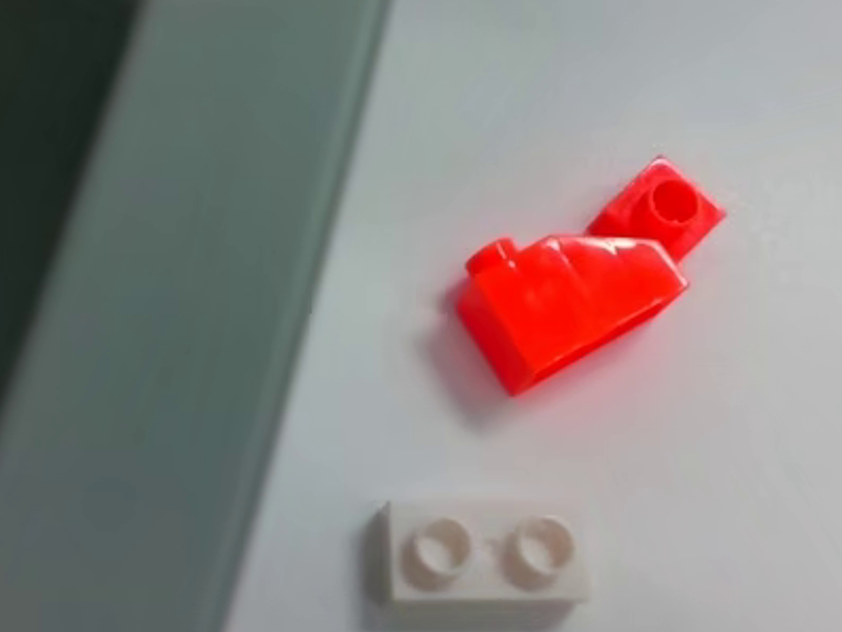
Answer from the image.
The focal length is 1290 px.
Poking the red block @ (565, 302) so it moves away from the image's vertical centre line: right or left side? Left
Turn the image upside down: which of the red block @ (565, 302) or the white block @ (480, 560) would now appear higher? The white block
